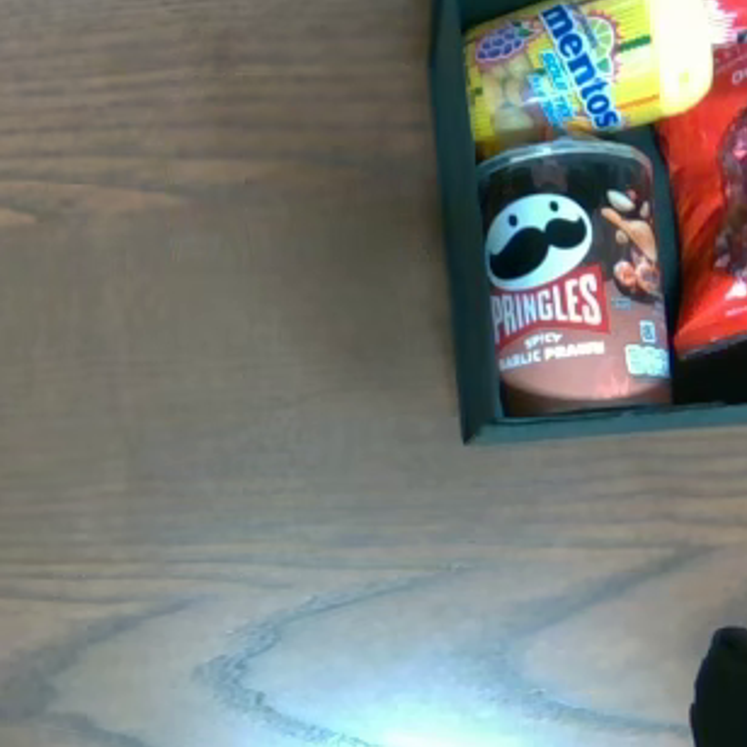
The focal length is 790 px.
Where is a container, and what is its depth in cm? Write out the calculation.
Position in the image: (571, 246)
Edges: (561, 141), (586, 409)
Apparent size = √((586 - 561)² + (409 - 141)²) = 269 px
Actual size ≈ 10.0 cm
Depth = focal length × actual size / apparent size = 790 × 10.0 / 269 = 29.4 cm
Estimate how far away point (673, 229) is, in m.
0.346
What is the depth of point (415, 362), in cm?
35.1
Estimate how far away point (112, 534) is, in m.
0.352
